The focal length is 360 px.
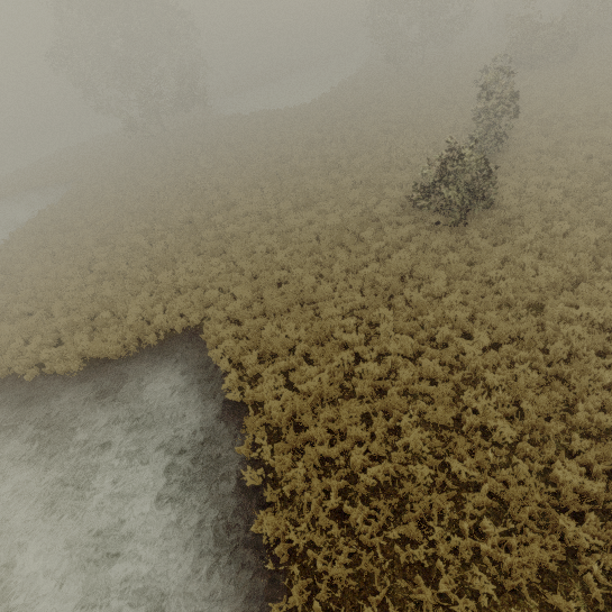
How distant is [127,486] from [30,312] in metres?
12.0

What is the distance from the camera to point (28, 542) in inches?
329

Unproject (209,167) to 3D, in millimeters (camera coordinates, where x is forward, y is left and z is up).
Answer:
(28445, 7570, 10767)

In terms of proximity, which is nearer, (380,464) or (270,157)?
(380,464)

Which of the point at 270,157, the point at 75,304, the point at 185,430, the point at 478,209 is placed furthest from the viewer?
the point at 270,157

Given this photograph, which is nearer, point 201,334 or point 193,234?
point 201,334

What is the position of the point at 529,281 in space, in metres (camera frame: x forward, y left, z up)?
(11.08, -6.82, 0.74)

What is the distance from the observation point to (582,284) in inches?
412

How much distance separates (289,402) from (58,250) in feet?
65.5

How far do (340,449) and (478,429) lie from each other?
3.14 meters

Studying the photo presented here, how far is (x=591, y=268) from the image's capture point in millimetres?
11016

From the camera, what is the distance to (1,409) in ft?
39.4

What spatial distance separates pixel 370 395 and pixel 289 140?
24733 mm

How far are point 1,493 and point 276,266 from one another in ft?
36.1

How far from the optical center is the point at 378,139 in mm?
24227

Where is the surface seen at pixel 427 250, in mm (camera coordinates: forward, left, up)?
(13488, -4506, 2023)

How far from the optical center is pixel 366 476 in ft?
25.4

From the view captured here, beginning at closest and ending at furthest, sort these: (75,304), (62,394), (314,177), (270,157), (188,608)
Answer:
1. (188,608)
2. (62,394)
3. (75,304)
4. (314,177)
5. (270,157)

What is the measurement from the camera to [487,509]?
682 centimetres

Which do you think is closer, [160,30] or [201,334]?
[201,334]
